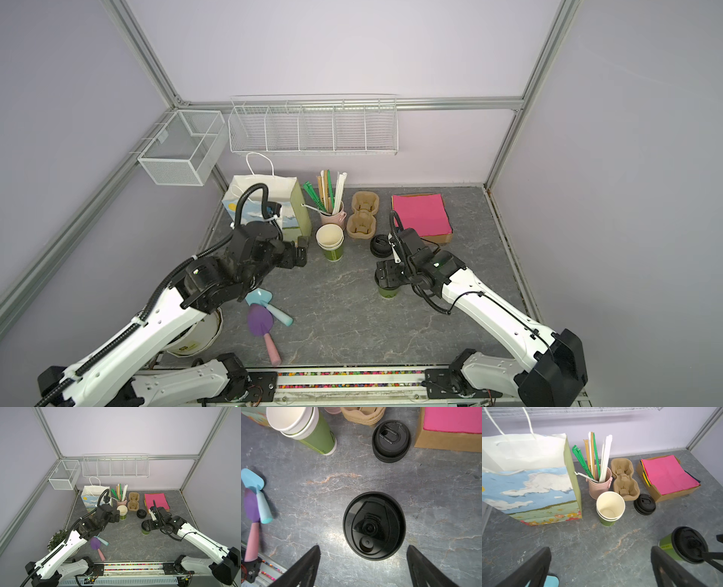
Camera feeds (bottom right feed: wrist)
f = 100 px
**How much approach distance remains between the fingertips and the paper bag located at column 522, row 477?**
Roughly 5.1 in

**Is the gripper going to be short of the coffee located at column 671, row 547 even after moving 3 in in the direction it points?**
Yes

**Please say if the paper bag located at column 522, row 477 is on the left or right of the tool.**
Left

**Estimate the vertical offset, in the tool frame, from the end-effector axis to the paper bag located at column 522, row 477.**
Up: 1.2 in

